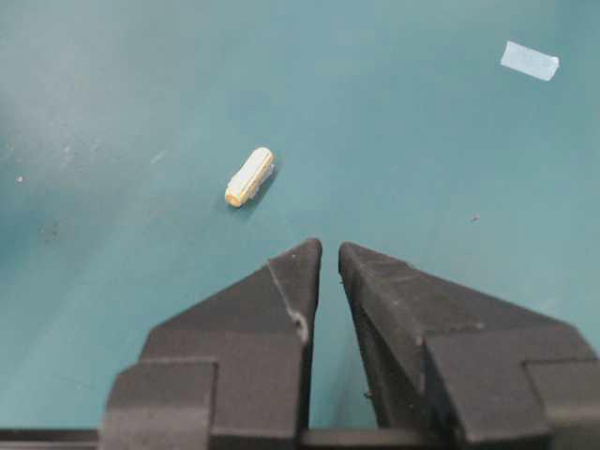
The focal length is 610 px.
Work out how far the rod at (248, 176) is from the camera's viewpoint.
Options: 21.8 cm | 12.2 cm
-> 21.8 cm
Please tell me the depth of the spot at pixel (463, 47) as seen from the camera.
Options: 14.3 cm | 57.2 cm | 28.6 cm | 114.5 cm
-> 28.6 cm
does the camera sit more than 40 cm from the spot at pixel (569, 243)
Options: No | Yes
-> No
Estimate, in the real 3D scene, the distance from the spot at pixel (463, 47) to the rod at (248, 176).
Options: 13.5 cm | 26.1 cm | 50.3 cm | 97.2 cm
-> 13.5 cm
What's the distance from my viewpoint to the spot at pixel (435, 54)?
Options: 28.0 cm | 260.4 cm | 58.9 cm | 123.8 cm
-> 28.0 cm
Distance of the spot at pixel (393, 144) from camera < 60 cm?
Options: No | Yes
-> Yes
